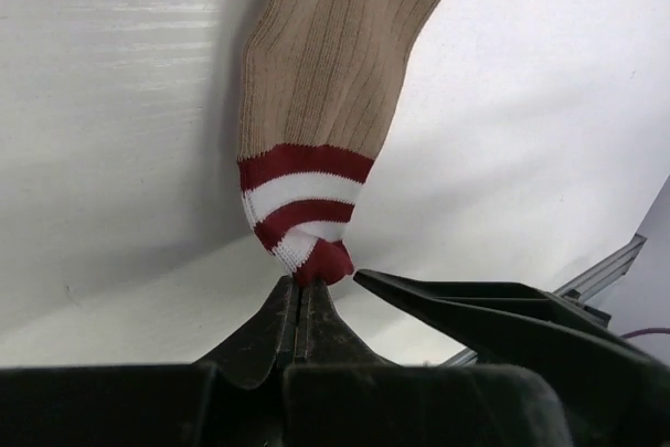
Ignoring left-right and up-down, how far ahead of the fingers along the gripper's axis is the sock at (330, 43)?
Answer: About 6 cm.
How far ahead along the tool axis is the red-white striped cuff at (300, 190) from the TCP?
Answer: Around 3 cm to go.
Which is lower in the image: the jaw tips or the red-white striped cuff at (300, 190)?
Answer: In the image, the jaw tips appear lower than the red-white striped cuff at (300, 190).
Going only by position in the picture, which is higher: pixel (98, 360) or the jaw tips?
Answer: The jaw tips are higher in the picture.
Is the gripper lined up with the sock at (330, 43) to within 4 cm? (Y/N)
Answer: N.
